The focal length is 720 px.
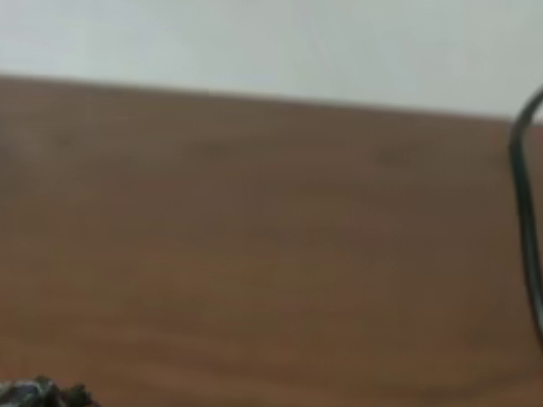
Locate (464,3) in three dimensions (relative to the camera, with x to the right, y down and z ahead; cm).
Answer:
(15.9, -16.5, 56.4)

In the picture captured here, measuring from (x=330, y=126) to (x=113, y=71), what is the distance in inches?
7.88

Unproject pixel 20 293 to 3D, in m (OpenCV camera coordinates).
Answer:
(-0.129, 0.047, 0.413)

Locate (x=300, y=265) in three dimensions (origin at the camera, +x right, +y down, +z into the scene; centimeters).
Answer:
(1.9, 3.6, 42.5)

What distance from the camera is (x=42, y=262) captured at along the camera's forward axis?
436 millimetres

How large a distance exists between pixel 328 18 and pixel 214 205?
0.675ft

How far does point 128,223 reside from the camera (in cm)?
47.0

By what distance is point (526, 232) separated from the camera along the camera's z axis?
43.8 cm

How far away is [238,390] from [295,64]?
1.137ft

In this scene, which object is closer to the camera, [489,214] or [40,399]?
[40,399]

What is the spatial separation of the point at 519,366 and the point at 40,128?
0.409 metres

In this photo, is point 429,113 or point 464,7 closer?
point 464,7

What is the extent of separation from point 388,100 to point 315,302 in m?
0.279

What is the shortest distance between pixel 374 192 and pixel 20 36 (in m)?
0.347

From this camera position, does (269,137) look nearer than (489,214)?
No

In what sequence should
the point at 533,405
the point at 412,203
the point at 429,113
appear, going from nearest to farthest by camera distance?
the point at 533,405 < the point at 412,203 < the point at 429,113

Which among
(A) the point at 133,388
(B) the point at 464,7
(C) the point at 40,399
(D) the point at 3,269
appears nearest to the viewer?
(C) the point at 40,399

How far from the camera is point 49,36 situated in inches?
25.40

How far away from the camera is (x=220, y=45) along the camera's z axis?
2.038ft

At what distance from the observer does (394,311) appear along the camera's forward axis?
0.383 meters

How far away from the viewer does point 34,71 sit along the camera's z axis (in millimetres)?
665

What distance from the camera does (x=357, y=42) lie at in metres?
0.599

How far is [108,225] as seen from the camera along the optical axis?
46.8cm
